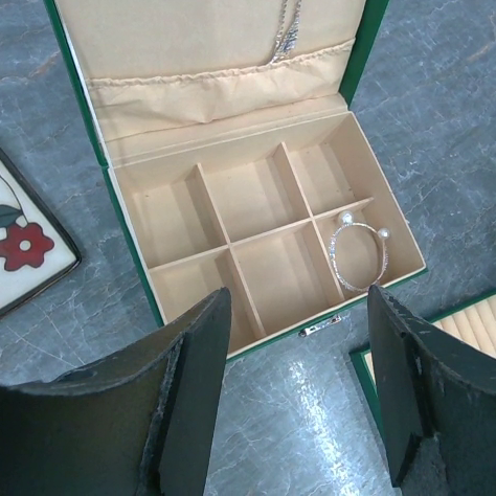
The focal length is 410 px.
### Moving the green jewelry box located at (235, 153) toward the floral tile located at (17, 249): up or down, as seen in the picture?
down

### As seen in the picture, which way should the gripper move horizontally to make room between itself and the green jewelry box located at (235, 153)?
right

### Along the image's horizontal axis, which side of the jaws does the floral tile located at (17, 249) fall on?
left

